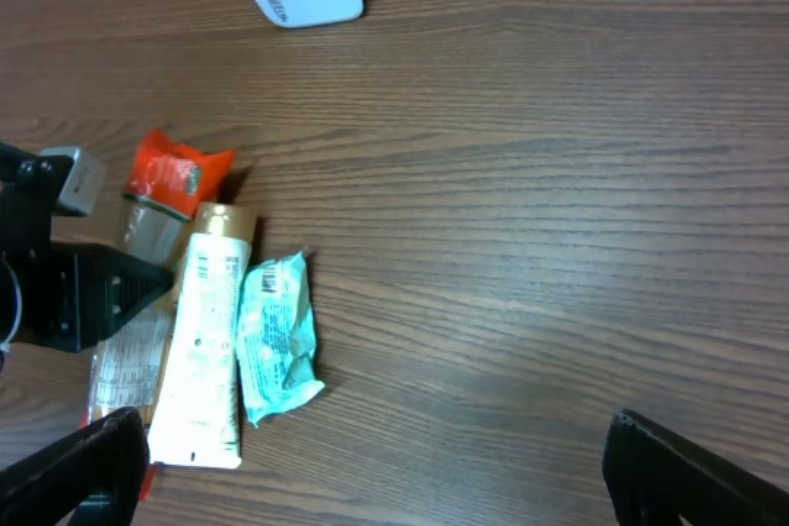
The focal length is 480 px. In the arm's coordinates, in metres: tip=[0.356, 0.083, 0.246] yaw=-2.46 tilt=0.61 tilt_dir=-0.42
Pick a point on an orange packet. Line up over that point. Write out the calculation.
Orange packet: at (177, 176)
Spot straight below the gripper: (482, 347)
Offset right in the picture ≈ -0.236 m
Offset up in the picture ≈ 0.134 m
Picture right, in the arm's axes = (cos(yaw), sin(yaw)) = (cos(-2.46), sin(-2.46)) = (-0.777, -0.630)
Picture up, in the arm's axes = (-sin(yaw), cos(yaw)) = (0.630, -0.777)
Move = offset right × picture right + offset up × picture up = -0.236 × (-0.777, -0.630) + 0.134 × (0.630, -0.777) = (0.268, 0.045) m
Target = tip + move = (0.356, 0.083) + (0.268, 0.045) = (0.624, 0.128) m
Distance to move = √(0.268² + 0.045²) = 0.272 m
Lined up already (within 0.02 m)? 0.272 ≥ 0.02, so no
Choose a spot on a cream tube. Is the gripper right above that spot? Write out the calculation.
Cream tube: at (193, 431)
Spot straight below the gripper: (482, 347)
Offset right in the picture ≈ -0.224 m
Offset up in the picture ≈ -0.071 m
Picture right, in the arm's axes = (cos(yaw), sin(yaw)) = (cos(-2.46), sin(-2.46)) = (-0.777, -0.630)
Picture up, in the arm's axes = (-sin(yaw), cos(yaw)) = (0.630, -0.777)
Move = offset right × picture right + offset up × picture up = -0.224 × (-0.777, -0.630) + (-0.071) × (0.630, -0.777) = (0.129, 0.196) m
Target = tip + move = (0.356, 0.083) + (0.129, 0.196) = (0.485, 0.279) m
Distance to move = √(0.129² + 0.196²) = 0.235 m
Lined up (within 0.02 m)? 0.235 ≥ 0.02, so no
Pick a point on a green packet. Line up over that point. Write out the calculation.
Green packet: at (281, 386)
Spot straight below the gripper: (482, 347)
Offset right in the picture ≈ -0.140 m
Offset up in the picture ≈ -0.029 m
Picture right, in the arm's axes = (cos(yaw), sin(yaw)) = (cos(-2.46), sin(-2.46)) = (-0.777, -0.630)
Picture up, in the arm's axes = (-sin(yaw), cos(yaw)) = (0.630, -0.777)
Move = offset right × picture right + offset up × picture up = -0.140 × (-0.777, -0.630) + (-0.029) × (0.630, -0.777) = (0.091, 0.111) m
Target = tip + move = (0.356, 0.083) + (0.091, 0.111) = (0.447, 0.194) m
Distance to move = √(0.091² + 0.111²) = 0.144 m
Lined up already (within 0.02 m)? 0.144 ≥ 0.02, so no
